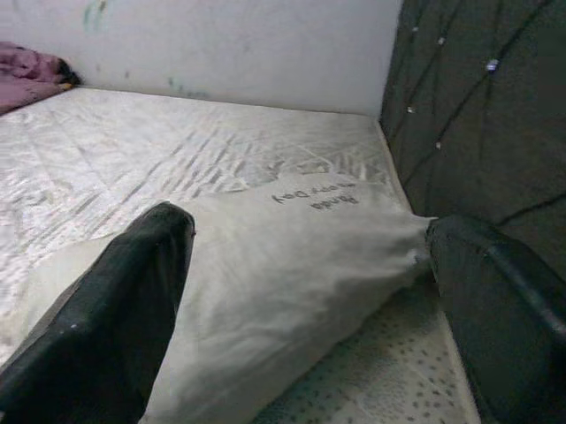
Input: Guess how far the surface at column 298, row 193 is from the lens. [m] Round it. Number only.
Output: 0.56
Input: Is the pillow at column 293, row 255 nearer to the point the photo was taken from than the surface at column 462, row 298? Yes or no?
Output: no
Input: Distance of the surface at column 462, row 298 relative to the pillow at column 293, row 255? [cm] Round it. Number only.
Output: 37
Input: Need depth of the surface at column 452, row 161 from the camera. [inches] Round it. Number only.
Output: 25
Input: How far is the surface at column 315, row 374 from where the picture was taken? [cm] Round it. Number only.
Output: 48
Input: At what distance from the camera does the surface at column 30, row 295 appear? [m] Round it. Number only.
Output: 0.43
